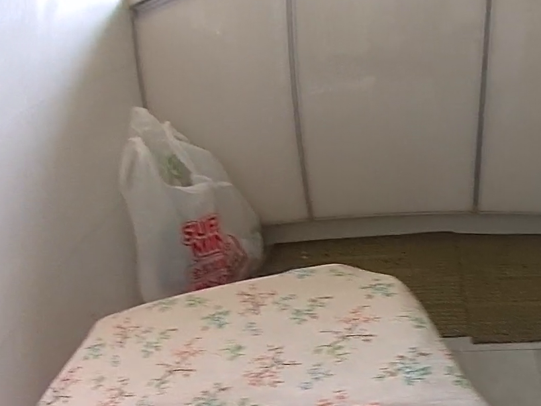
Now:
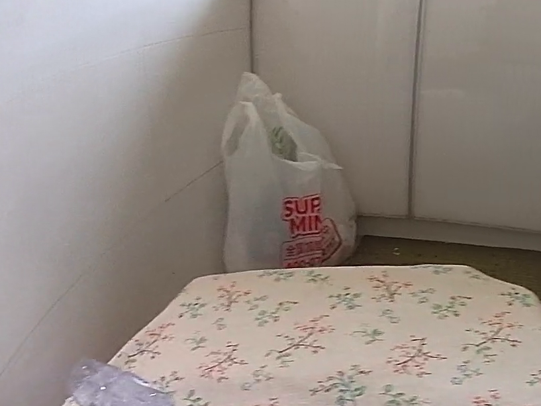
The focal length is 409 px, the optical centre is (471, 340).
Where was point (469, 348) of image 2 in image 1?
[322, 350]
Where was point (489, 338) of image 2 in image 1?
[342, 336]
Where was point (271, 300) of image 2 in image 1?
[155, 330]
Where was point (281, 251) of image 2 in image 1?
[188, 275]
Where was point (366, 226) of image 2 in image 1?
[273, 235]
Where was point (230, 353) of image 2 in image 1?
[122, 387]
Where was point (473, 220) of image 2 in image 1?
[374, 212]
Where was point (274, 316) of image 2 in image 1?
[157, 346]
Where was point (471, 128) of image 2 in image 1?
[355, 121]
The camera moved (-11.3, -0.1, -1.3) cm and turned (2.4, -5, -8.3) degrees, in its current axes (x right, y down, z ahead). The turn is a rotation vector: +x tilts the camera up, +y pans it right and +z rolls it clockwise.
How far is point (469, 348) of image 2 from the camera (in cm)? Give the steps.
In image 1: (322, 350)
Lens distortion: too large to triangulate
Depth by eye ≈ 41.1 cm
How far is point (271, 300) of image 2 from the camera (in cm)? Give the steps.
In image 1: (155, 330)
Lens distortion: too large to triangulate
Depth by eye ≈ 43.8 cm
